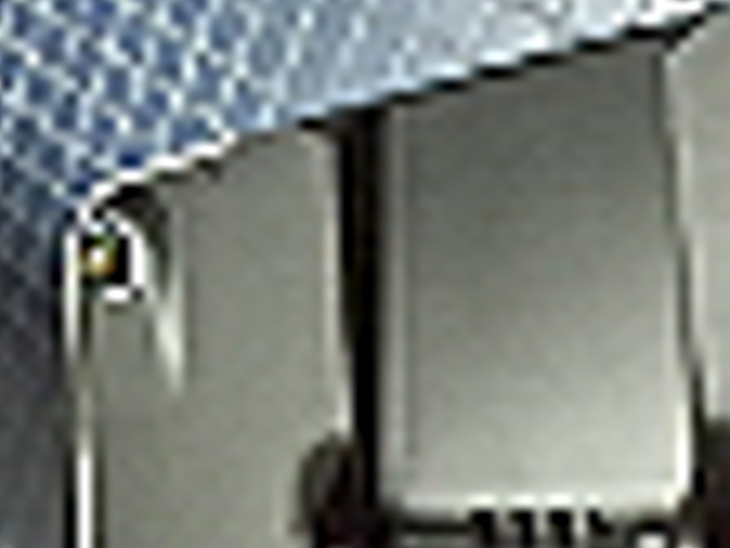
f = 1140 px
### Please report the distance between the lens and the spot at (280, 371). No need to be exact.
About 27 in.

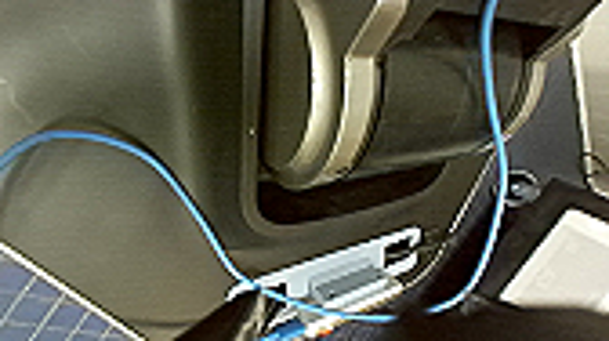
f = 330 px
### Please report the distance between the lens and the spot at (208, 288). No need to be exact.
About 9 in.

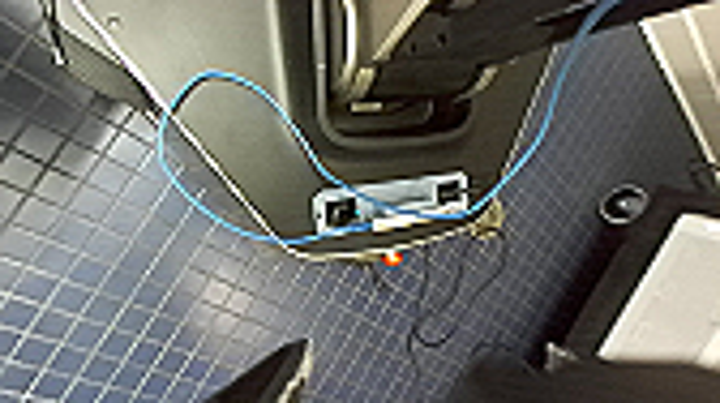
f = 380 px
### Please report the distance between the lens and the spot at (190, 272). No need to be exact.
About 28 in.

